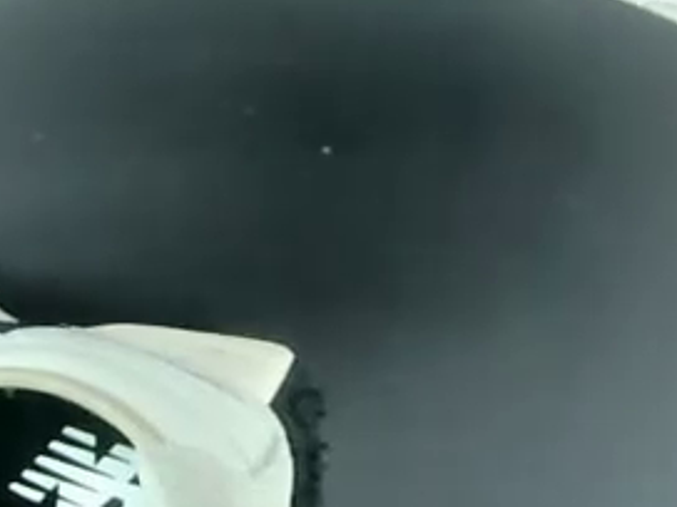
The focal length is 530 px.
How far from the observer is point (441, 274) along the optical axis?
22.8 cm

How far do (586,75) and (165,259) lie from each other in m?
0.224

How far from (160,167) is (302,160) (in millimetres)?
62

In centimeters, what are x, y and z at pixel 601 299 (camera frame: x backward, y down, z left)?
(-23.4, 1.7, -12.9)

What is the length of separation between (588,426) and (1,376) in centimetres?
25.1

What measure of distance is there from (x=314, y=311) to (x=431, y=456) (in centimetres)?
8.6

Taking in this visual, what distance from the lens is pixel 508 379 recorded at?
9.06 inches

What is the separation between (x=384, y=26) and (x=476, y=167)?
7.6 cm

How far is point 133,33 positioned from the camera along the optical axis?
0.222 metres

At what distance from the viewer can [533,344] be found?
0.758 ft

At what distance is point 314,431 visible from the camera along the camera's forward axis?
22.4cm

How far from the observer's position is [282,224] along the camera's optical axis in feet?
0.736

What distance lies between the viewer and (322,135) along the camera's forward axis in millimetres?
226

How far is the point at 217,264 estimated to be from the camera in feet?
0.730

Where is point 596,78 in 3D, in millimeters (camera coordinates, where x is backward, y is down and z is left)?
(-235, -92, -134)

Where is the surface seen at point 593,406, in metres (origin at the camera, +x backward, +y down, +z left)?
(-0.233, 0.069, -0.131)

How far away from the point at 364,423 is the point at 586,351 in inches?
4.49

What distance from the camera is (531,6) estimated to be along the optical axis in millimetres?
234
